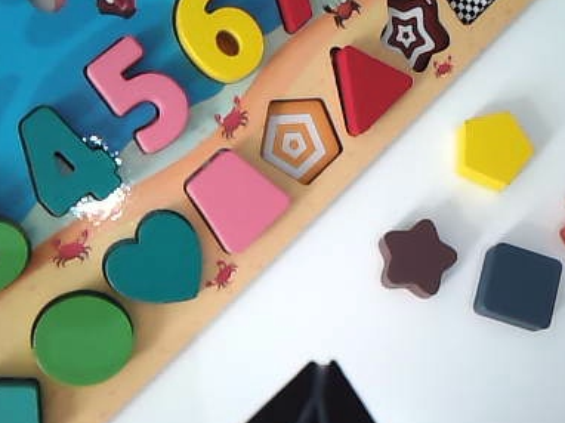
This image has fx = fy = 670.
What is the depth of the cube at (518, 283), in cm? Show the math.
Real span ≈ 2.9 cm
Edge pixels: (507, 322), (529, 250)
Span in pixels = sqrt((529 - 507)^2 + (322 - 250)^2) = 75 px
Depth = focal length * real span / span in pixels = 670 * 2.9 / 75 = 25.9 cm
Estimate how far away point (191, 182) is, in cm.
21.8
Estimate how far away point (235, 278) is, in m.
0.230
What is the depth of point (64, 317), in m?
0.203
